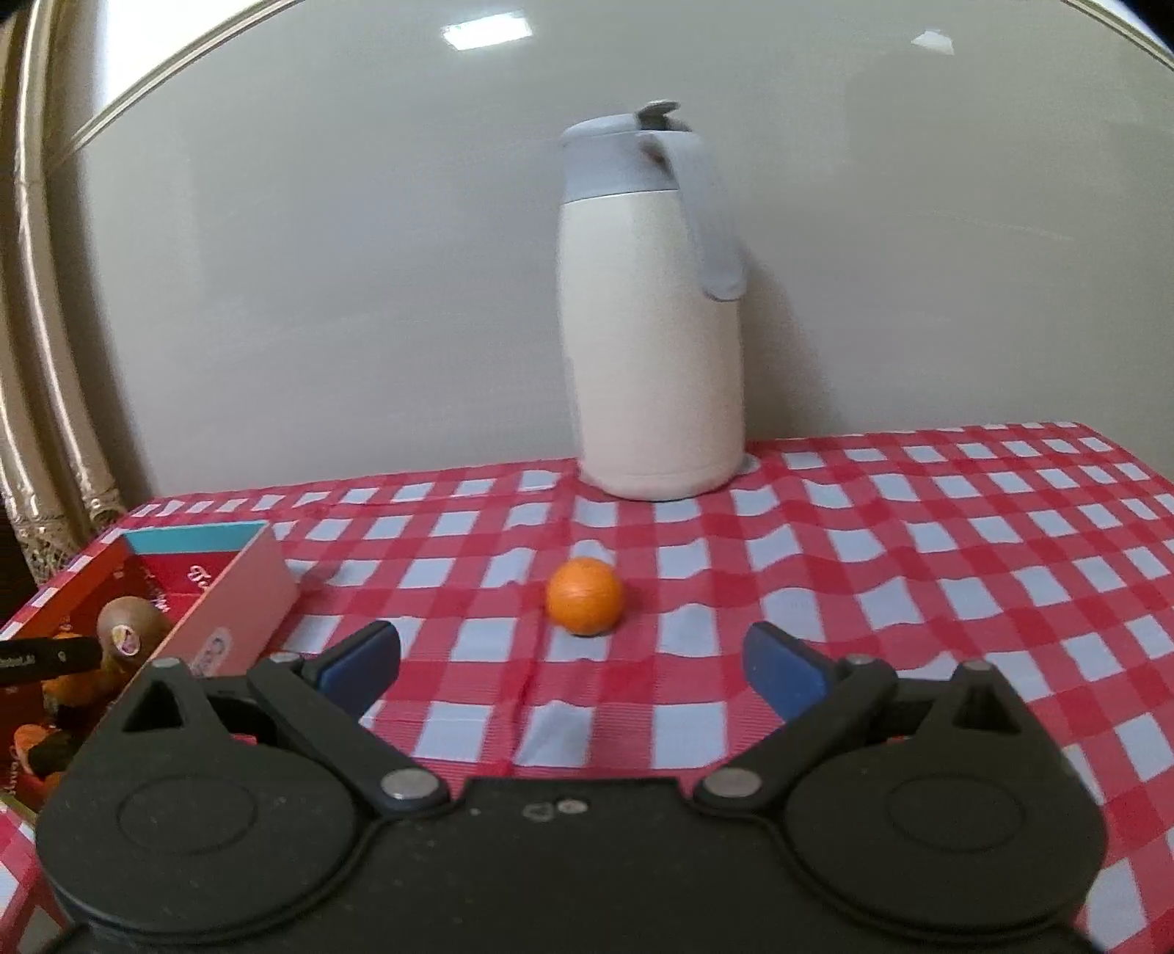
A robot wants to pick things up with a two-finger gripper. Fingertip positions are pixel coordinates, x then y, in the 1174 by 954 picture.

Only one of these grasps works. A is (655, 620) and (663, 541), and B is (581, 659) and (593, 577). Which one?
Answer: B

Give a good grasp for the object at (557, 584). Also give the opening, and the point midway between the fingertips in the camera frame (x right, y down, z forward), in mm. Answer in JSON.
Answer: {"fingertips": [[521, 619], [653, 606]], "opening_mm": 67, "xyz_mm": [7, 58, 271]}

